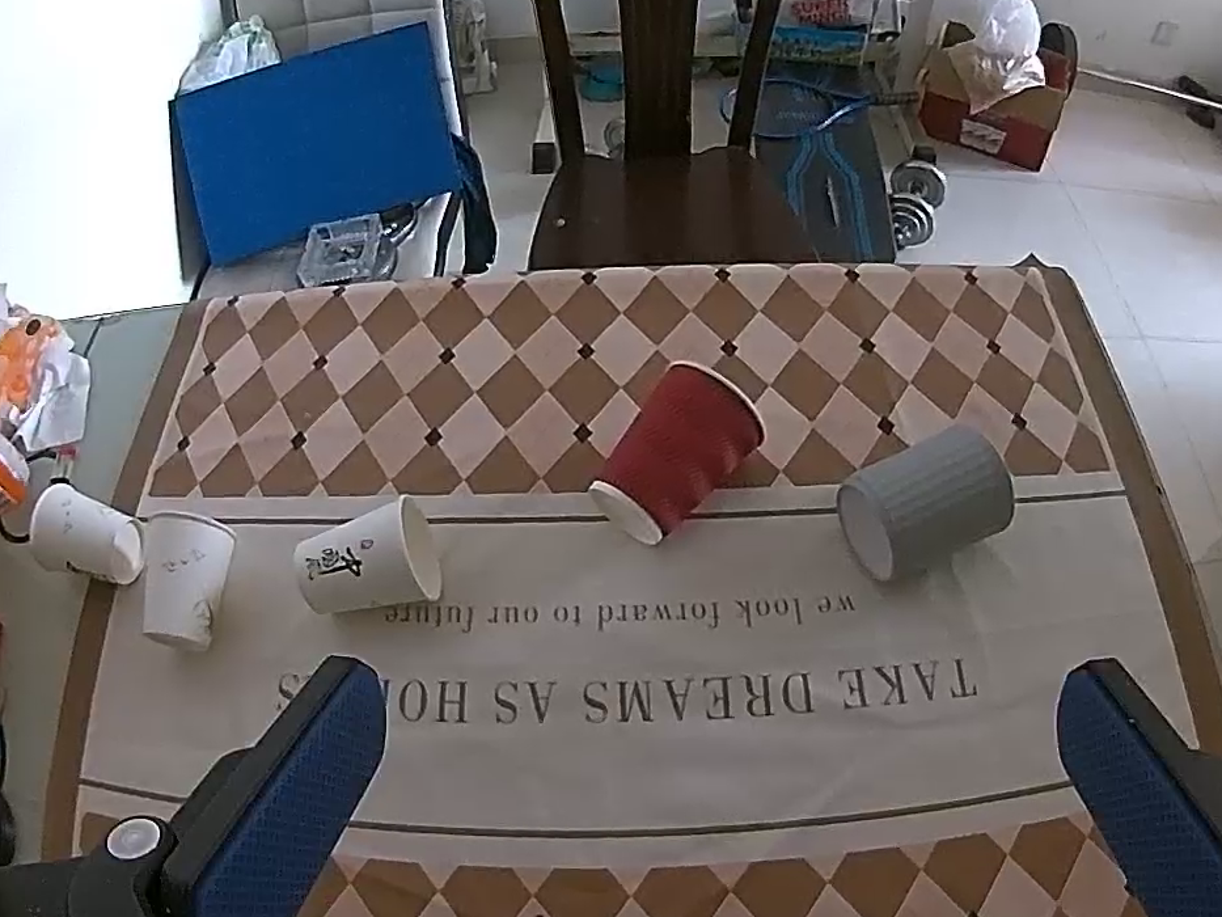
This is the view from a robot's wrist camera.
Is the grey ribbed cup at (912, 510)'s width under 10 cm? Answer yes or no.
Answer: yes
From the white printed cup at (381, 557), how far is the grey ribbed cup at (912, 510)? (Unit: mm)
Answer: 346 mm
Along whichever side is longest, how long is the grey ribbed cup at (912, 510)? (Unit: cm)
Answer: 12.1 cm
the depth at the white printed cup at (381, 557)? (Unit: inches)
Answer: 19.2 in
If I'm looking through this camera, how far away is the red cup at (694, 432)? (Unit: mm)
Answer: 547 mm
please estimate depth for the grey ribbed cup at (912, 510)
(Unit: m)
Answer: 0.515 m
